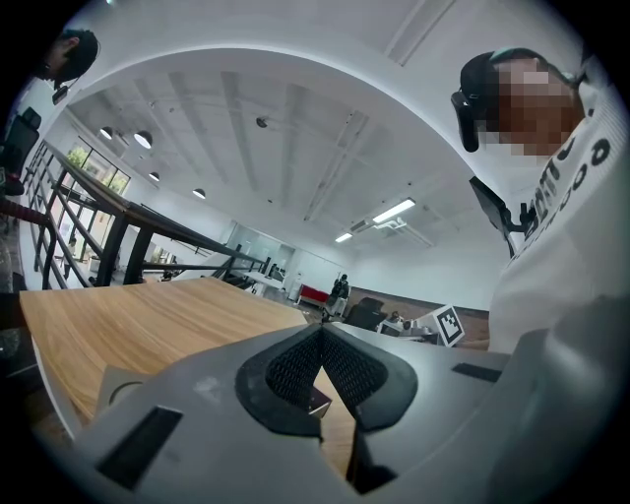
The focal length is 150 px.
Q1. Which one is closer to the lens, the surface at (391, 317) or the surface at (305, 262), in this image?
A1. The surface at (391, 317).

Q2. Checking: how far is the surface at (305, 262) from the surface at (294, 316)? Give it in metres.
A2. 5.01 m.

Q3. what depth is the surface at (294, 316) at
Give it in metres.
A3. 1.03 m.

